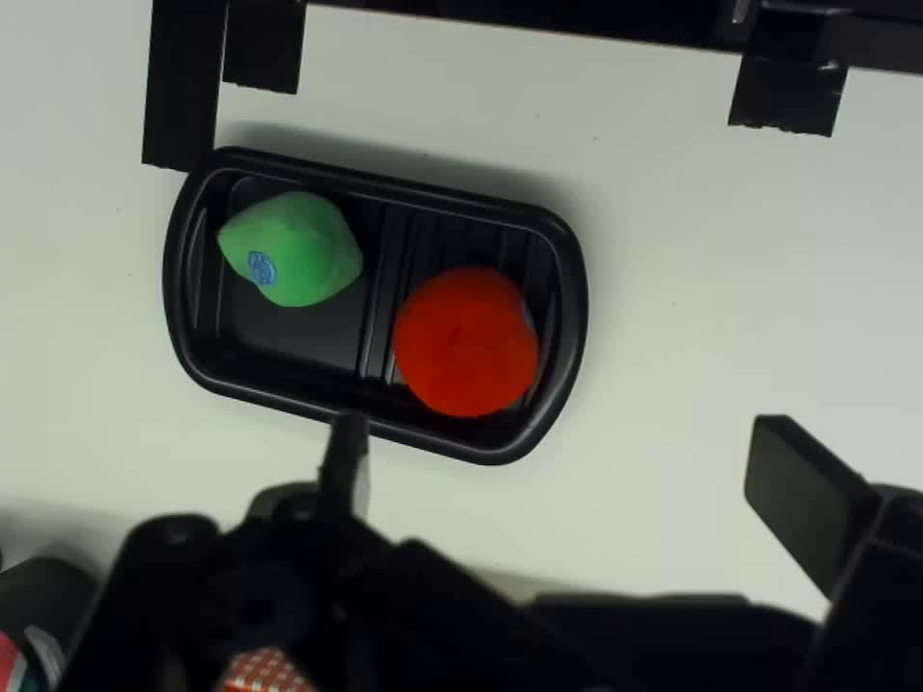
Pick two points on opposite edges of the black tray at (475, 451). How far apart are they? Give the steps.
True size ≈ 25.6 cm
Edges: (163, 263), (583, 351)
Apparent size = √((583 - 163)² + (351 - 263)²) = 429 px
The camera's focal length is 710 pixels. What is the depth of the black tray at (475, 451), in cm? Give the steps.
Depth = focal length · true size / apparent size = 710 · 25.6 / 429 = 42.4 cm
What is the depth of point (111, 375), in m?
0.495
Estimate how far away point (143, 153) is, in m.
0.449
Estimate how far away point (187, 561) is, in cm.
10.1
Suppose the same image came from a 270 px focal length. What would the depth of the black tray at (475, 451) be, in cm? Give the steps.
Depth = focal length · true size / apparent size = 270 · 25.6 / 429 = 16.1 cm
